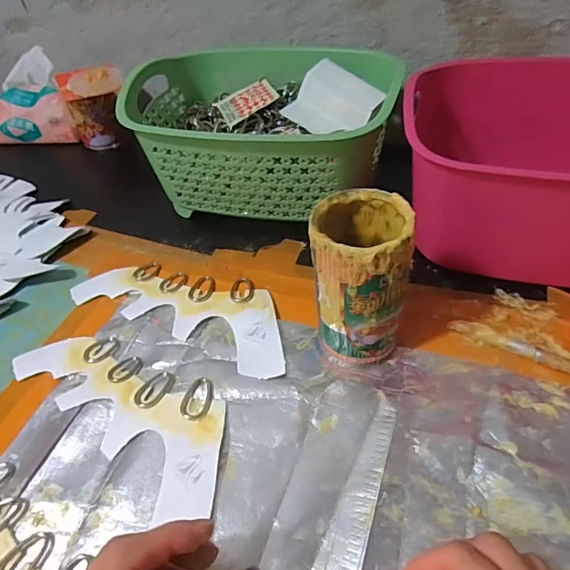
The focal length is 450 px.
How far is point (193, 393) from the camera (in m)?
0.324
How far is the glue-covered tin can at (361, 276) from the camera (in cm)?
31.8
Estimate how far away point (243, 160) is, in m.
0.419
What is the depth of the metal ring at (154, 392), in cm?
33.6
